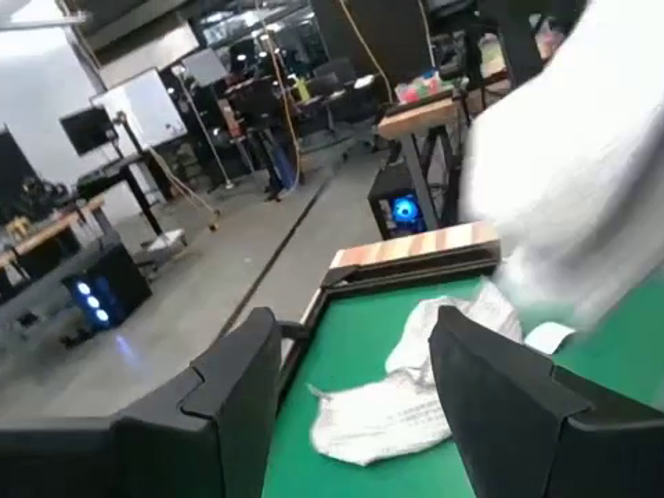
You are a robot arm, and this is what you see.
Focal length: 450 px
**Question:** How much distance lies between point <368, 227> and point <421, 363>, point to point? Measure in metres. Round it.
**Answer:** 2.9 m.

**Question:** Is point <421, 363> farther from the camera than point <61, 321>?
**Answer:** No.

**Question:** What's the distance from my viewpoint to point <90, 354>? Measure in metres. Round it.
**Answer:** 3.1 m.

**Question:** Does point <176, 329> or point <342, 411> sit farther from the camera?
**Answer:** Point <176, 329>.

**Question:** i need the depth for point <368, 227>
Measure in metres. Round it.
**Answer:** 3.3 m.

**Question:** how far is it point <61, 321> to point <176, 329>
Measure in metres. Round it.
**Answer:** 1.1 m.

